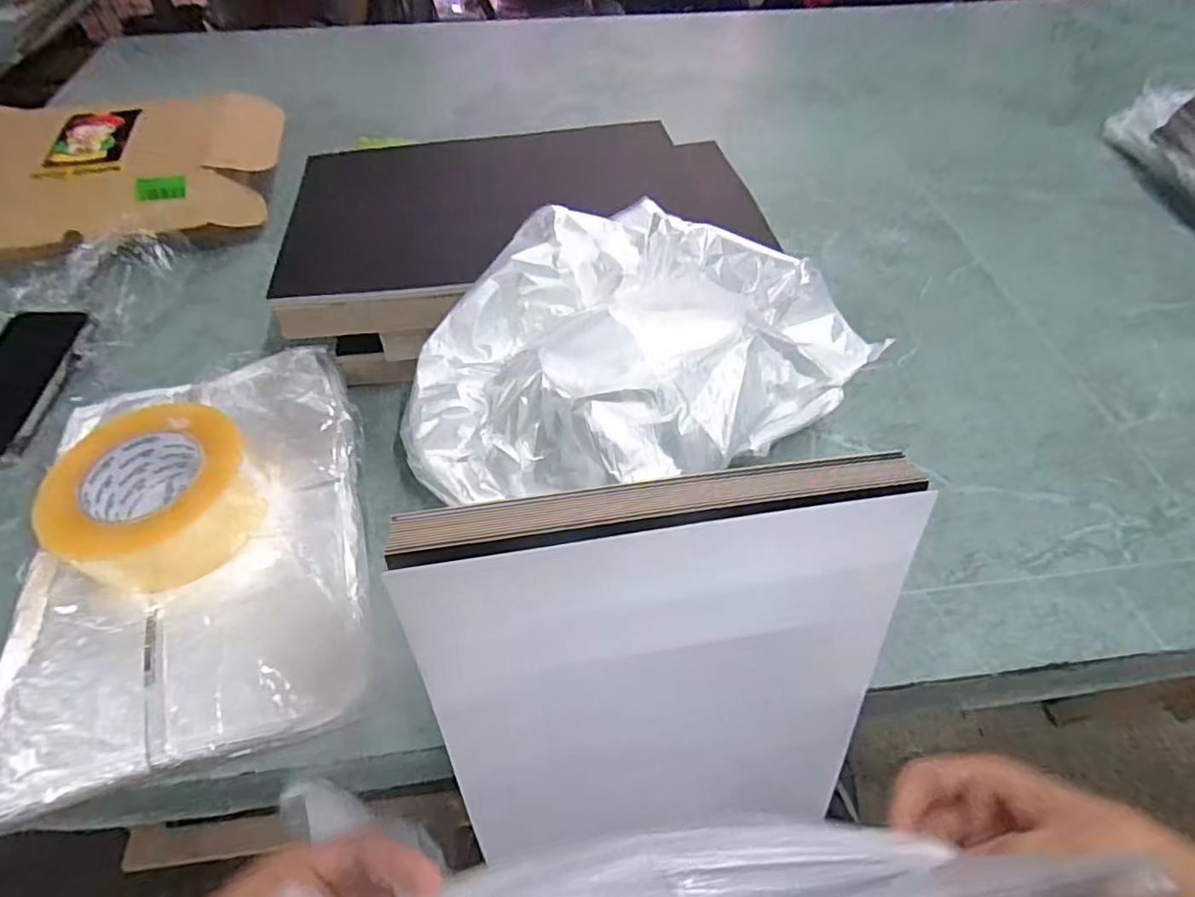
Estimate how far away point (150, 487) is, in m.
0.389
